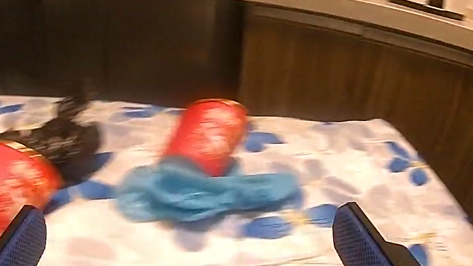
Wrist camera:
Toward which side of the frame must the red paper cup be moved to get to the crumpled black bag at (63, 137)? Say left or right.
left

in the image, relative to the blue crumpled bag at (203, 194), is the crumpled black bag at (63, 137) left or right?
left

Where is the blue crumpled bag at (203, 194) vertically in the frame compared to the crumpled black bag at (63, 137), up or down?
down

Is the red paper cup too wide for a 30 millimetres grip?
Yes

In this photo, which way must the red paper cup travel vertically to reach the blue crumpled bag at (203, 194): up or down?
down

